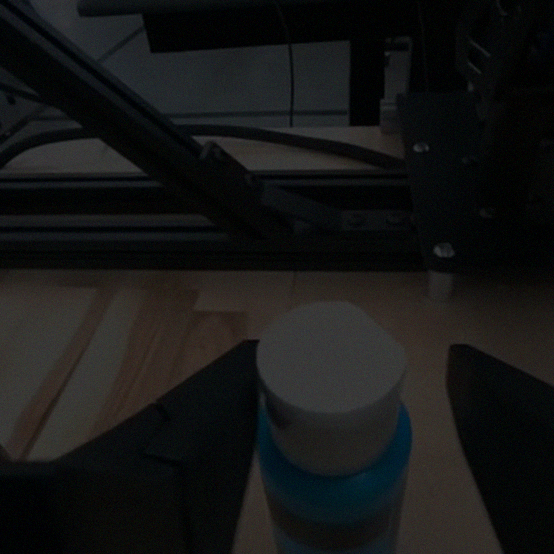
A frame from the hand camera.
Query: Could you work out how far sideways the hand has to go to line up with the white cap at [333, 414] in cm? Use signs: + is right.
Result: -0.7
